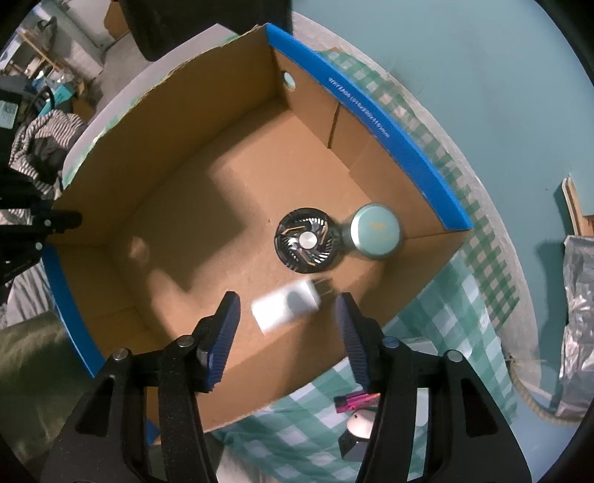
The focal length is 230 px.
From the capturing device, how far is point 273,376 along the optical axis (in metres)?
0.139

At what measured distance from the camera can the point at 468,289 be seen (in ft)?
0.680

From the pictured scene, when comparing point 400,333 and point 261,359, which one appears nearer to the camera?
point 261,359

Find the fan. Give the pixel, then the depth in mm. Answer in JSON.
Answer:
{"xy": [306, 242], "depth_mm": 191}

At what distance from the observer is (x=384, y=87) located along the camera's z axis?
0.547 meters

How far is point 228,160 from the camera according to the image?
226 mm

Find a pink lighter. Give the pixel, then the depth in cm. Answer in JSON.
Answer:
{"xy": [355, 401], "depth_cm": 19.6}

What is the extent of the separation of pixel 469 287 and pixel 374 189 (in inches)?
6.80

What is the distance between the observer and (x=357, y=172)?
20.2 cm

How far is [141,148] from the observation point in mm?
164

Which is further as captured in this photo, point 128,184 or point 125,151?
point 128,184

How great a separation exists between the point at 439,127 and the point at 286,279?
0.644 m

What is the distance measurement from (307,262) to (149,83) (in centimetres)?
35.0

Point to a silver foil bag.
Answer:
(579,316)

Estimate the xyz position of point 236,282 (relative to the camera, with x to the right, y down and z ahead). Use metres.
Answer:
(-0.050, 0.042, 0.219)

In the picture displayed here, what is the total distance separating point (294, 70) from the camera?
0.154 meters

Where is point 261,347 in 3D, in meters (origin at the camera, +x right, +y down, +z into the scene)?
(-0.027, 0.108, 0.215)

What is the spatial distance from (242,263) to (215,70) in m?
0.180

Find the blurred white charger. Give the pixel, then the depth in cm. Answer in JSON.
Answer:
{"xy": [288, 307], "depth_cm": 17.0}

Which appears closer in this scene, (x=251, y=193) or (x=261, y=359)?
(x=261, y=359)

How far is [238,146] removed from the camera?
22.7 centimetres

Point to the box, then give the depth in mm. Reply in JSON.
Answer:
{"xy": [167, 208], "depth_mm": 226}
